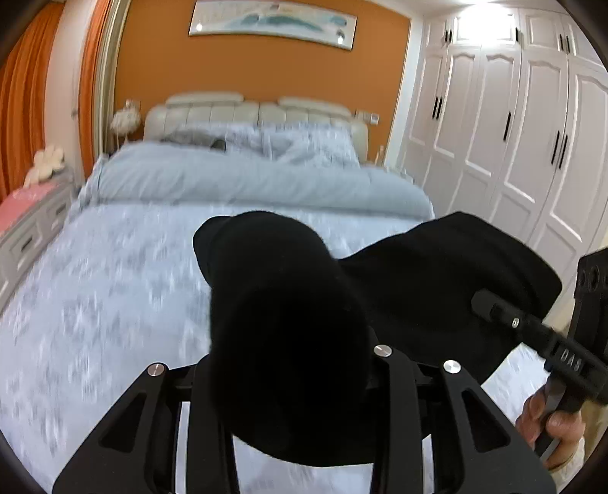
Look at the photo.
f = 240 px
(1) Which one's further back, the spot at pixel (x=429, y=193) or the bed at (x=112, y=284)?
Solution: the spot at pixel (x=429, y=193)
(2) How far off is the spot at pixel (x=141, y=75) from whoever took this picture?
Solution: approx. 129 centimetres
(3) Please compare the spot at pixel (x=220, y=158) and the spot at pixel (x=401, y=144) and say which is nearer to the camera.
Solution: the spot at pixel (x=220, y=158)
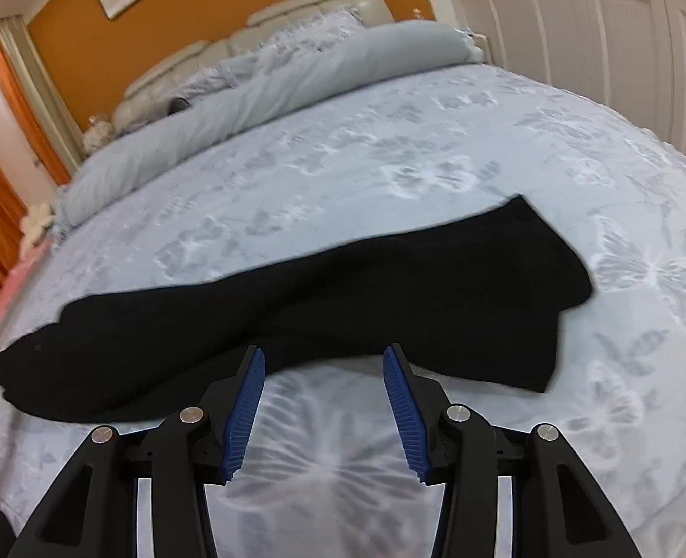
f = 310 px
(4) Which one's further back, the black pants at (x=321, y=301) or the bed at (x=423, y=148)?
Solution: the bed
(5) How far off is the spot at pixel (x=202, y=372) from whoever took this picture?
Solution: approx. 25 centimetres
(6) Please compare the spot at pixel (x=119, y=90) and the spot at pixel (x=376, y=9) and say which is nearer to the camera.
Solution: the spot at pixel (x=376, y=9)
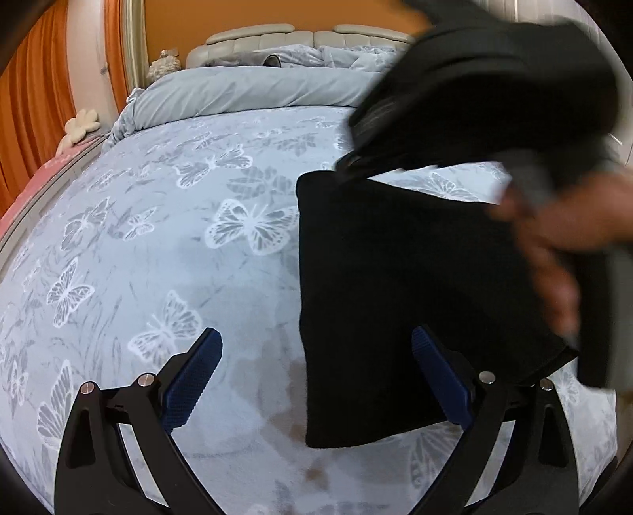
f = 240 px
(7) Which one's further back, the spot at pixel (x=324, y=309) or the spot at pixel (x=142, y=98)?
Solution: the spot at pixel (x=142, y=98)
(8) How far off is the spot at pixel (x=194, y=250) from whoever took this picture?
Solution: approx. 24 centimetres
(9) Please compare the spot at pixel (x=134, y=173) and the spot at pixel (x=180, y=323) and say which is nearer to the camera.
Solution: the spot at pixel (x=180, y=323)
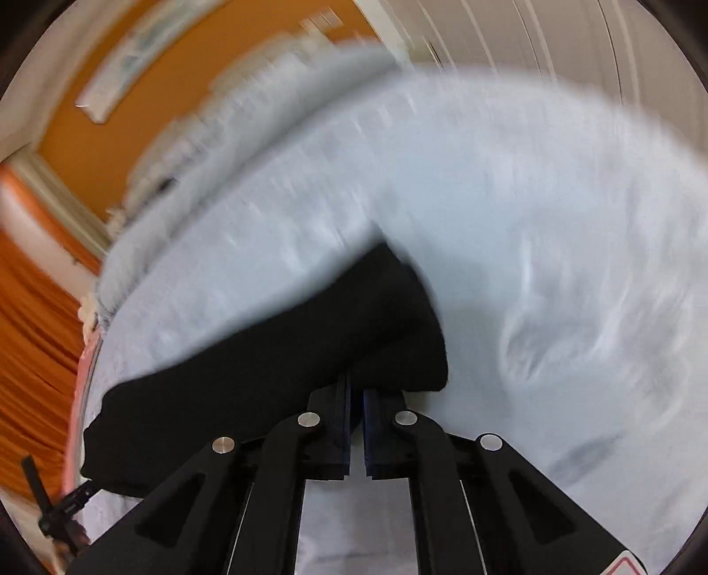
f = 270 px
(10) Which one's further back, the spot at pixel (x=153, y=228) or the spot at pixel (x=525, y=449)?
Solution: the spot at pixel (x=153, y=228)
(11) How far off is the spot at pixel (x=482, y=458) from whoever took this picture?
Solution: approx. 6 centimetres
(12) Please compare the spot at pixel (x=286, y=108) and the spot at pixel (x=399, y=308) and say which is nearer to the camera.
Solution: the spot at pixel (x=399, y=308)
